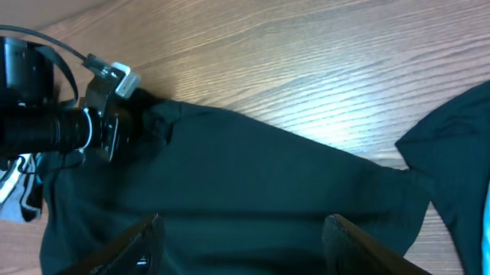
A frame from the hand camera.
In the pointing direction, the distance still to close between the jaws and the black fabric at pixel x=243, y=184 is 24.3 cm.
